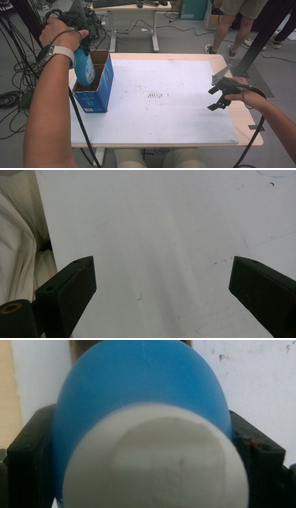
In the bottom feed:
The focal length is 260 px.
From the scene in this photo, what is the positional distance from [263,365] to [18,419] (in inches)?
14.91

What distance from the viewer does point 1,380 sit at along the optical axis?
384 millimetres

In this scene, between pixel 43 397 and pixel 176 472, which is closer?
pixel 176 472

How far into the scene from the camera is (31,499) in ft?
0.237

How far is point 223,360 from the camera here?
375 mm

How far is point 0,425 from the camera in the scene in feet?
1.311

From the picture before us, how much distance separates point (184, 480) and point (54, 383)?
14.10 inches

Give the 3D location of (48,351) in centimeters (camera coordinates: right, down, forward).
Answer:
(-15.1, -11.0, 36.6)

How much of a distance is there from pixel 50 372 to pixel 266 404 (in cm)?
31.8

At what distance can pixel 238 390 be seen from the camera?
38.3 cm

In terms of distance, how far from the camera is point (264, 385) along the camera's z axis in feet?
1.261

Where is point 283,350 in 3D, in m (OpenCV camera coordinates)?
(0.184, -0.103, 0.378)

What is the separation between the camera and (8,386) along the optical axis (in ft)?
1.267

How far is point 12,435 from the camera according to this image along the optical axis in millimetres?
403

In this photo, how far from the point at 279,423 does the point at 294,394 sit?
1.74 inches

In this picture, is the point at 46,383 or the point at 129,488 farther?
the point at 46,383

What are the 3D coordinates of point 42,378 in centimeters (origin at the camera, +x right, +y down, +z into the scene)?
(-16.3, -7.0, 37.3)

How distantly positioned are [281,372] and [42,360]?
345 millimetres

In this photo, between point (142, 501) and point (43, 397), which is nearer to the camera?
point (142, 501)

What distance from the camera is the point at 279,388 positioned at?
38.6 centimetres

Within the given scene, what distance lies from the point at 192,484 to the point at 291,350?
388mm
